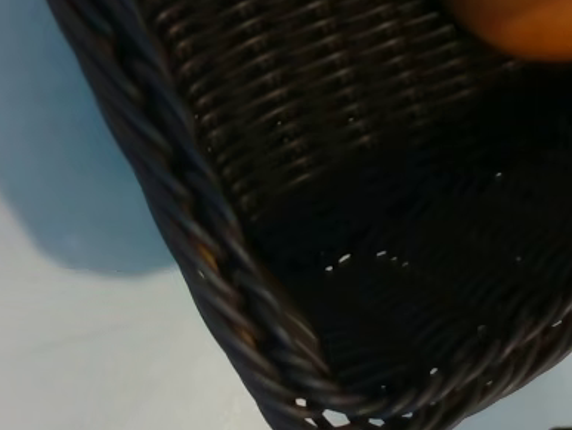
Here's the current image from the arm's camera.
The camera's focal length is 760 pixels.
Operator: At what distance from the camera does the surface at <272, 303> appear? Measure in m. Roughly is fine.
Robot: roughly 0.14 m
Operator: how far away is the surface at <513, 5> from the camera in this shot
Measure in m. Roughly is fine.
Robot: roughly 0.19 m
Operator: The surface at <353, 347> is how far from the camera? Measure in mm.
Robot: roughly 165 mm
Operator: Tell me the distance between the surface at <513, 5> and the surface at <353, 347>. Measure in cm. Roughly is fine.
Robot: roughly 10 cm
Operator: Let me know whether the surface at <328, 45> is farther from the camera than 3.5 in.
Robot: yes
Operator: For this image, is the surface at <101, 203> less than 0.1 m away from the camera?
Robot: no
